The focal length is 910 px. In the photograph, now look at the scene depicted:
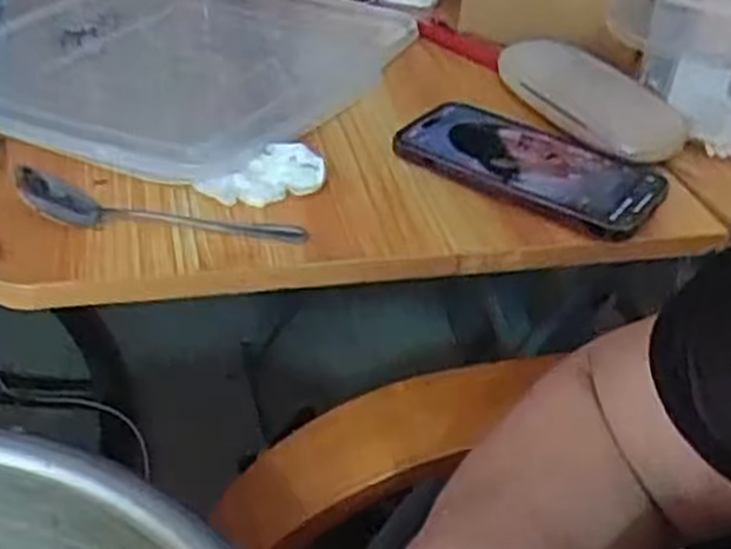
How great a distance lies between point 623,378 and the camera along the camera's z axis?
36.4cm

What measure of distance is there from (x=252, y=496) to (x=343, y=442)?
0.215 ft

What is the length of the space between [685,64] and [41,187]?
39.6 centimetres

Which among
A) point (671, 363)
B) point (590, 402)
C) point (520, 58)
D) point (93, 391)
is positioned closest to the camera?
point (671, 363)

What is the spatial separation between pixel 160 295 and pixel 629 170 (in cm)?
29.1

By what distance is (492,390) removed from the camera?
0.562m

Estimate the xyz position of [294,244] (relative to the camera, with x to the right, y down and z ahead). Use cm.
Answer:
(-3.8, -1.6, 49.6)

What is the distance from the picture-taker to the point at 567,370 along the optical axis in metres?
0.406

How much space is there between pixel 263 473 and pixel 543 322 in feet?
1.114

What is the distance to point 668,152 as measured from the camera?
595 millimetres

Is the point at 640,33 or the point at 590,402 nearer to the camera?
the point at 590,402

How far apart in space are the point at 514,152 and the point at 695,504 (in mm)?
281

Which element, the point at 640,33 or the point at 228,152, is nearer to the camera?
the point at 228,152

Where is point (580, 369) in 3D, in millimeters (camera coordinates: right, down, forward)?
(96, 42, 404)

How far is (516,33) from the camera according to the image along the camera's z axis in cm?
78.2

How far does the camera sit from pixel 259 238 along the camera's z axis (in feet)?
1.644

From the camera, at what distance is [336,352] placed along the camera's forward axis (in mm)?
1393

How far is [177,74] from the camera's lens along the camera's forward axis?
2.617 feet

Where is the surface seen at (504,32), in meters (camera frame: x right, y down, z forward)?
(0.118, -0.206, 0.776)

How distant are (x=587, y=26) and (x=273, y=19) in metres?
0.281

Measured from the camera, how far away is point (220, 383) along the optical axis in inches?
55.18

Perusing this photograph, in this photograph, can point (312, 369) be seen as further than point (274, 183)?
Yes

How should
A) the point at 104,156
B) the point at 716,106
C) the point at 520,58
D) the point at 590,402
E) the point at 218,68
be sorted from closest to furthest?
1. the point at 590,402
2. the point at 104,156
3. the point at 716,106
4. the point at 520,58
5. the point at 218,68
